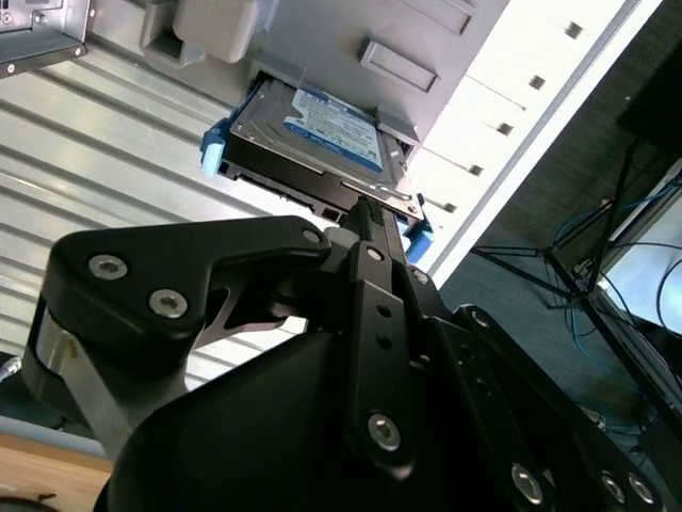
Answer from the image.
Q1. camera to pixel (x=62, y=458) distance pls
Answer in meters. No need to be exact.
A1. 0.82

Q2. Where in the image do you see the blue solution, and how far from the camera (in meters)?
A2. not in this picture

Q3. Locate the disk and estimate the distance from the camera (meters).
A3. (x=321, y=133), 0.23 metres

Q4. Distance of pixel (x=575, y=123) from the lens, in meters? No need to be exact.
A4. 1.15

